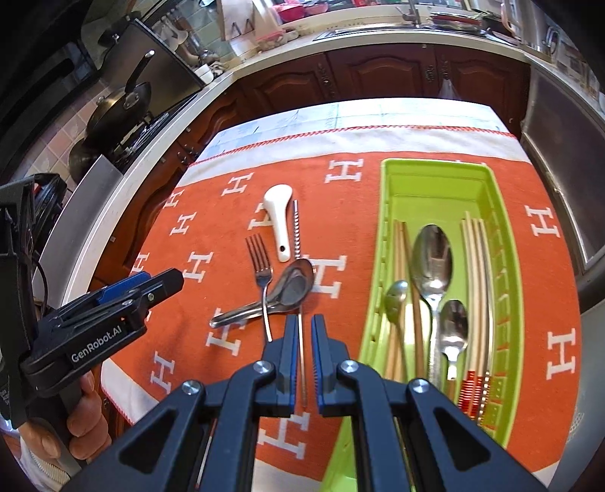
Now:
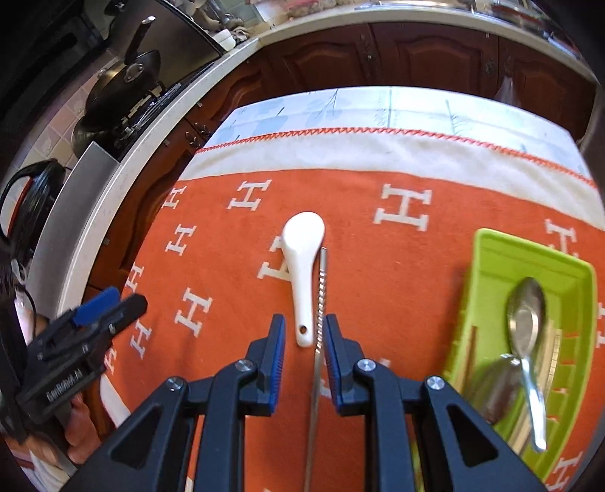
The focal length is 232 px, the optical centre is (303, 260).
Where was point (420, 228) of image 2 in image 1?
[356, 179]
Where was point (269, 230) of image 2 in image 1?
[254, 200]
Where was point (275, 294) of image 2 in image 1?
[261, 235]
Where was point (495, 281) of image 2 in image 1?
[414, 198]
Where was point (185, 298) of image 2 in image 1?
[190, 259]
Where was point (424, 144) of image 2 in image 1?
[359, 134]
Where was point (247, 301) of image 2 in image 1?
[240, 245]
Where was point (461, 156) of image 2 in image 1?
[386, 136]
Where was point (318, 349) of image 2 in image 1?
[294, 259]
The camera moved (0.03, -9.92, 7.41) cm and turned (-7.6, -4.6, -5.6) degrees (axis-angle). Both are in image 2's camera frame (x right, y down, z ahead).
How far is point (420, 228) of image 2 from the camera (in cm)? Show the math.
Match in image 1: (356, 179)
Lens distortion: too large to triangulate
Depth by eye ≈ 17.3 cm
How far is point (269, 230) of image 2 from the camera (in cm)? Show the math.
Match in image 1: (254, 200)
Lens distortion: small
Corrected for the turn = (254, 200) rotated by (7.6, 4.6, 5.6) degrees = (279, 163)
Parallax in y = 163 - 230 = -67 px
Pixels from centre = 163 - 260 = -97 px
Depth = (focal length * move down - pixels from centre * move ahead) / parallax = (232 * (-9.92) - (-97) * 7.41) / (-67) = (-2301.44 - (-718.77)) / (-67) = -1582.67 / (-67) = 23.6 cm
